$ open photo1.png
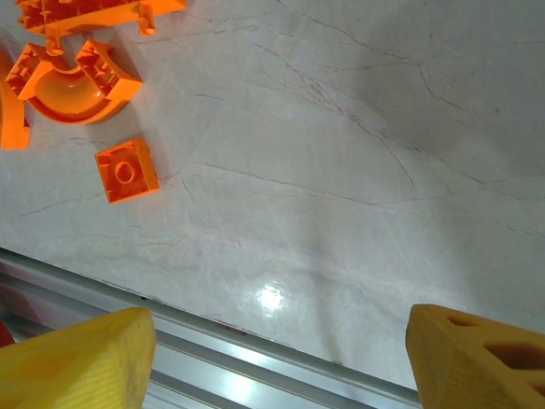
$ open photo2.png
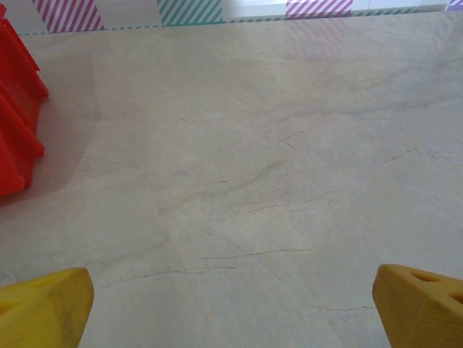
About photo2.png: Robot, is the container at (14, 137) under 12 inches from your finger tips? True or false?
true
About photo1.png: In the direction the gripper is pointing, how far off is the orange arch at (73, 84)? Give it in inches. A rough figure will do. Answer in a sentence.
Along the gripper's pointing direction, the orange arch at (73, 84) lies ahead of the fingertips by 6 inches.
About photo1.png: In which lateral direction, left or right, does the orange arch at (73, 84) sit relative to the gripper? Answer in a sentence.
In the photo, the orange arch at (73, 84) is found to the left of the gripper.
